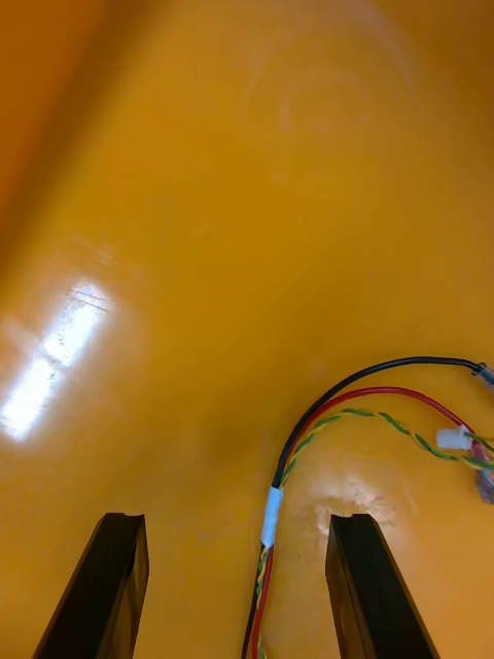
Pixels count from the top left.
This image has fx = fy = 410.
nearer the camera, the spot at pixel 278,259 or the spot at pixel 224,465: The spot at pixel 278,259
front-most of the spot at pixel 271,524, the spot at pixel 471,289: The spot at pixel 471,289
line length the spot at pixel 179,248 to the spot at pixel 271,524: 10 centimeters
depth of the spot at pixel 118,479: 14 centimeters
